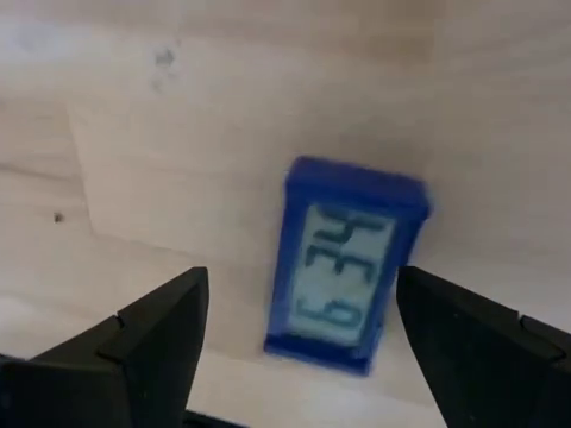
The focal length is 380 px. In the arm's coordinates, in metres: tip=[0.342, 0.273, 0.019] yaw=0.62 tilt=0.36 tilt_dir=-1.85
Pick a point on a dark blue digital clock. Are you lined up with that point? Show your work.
Dark blue digital clock: at (349, 264)
Going straight down, the gripper lands at: (301, 280)
Gap right in the image ≈ 0.012 m
Gap up in the image ≈ 0.010 m
Image right, in the arm's axes = (cos(yaw), sin(yaw)) = (cos(0.62), sin(0.62)) = (0.814, 0.581)
Image up, in the arm's axes = (-sin(yaw), cos(yaw)) = (-0.581, 0.814)
Move = gap right · image right + gap up · image up = 0.012 · (0.814, 0.581) + 0.010 · (-0.581, 0.814) = (0.004, 0.015) m
Target = tip + move = (0.342, 0.273) + (0.004, 0.015) = (0.346, 0.288) m
Length of the move = √(0.004² + 0.015²) = 0.016 m
Lined up (within 0.02 m)? 0.016 < 0.02, so yes
